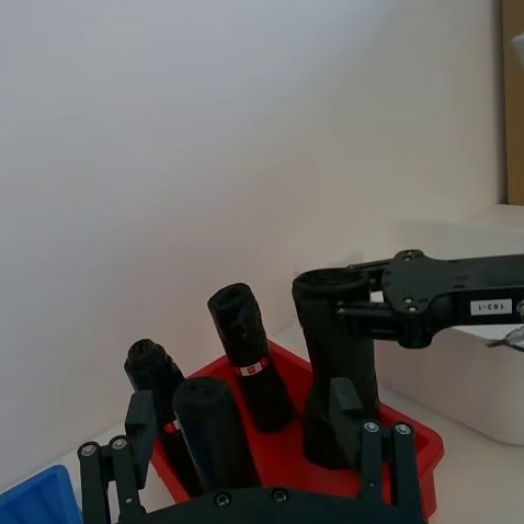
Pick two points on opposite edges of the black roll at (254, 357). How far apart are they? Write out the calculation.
Actual size ≈ 3.7 cm
Endpoints: (233, 365), (269, 352)
Apparent size = √((269 − 233)² + (365 − 352)²) = 38 px
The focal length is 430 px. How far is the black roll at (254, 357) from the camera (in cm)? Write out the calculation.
Depth = focal length × actual size / apparent size = 430 × 3.7 / 38 = 41.9 cm
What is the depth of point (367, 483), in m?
0.139
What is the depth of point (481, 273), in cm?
25.8
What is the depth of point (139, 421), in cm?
16.4
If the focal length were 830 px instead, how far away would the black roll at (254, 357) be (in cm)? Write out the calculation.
Depth = focal length × actual size / apparent size = 830 × 3.7 / 38 = 80.8 cm
